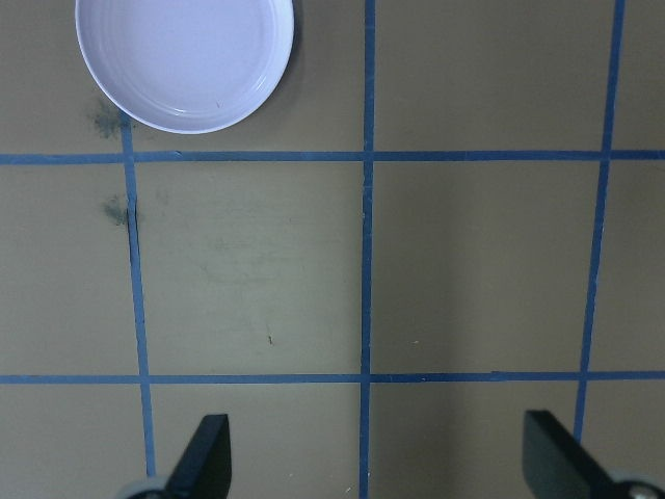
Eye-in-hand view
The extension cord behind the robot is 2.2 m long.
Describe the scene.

A flat tan surface is divided into a grid by strips of blue tape. A white, rounded dish sits at the top left, partly cut off by the edge of the photo. Two dark gripper fingers show at the bottom.

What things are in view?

A white dish, blue tape lines on a tan surface, and two dark gripper fingers are in view.

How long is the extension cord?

2.2 m

Which one is deeper in the image, the plate at column 185, row 57 or pixel column 239, row 466?

pixel column 239, row 466

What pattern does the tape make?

The tape makes a grid of crossing lines.

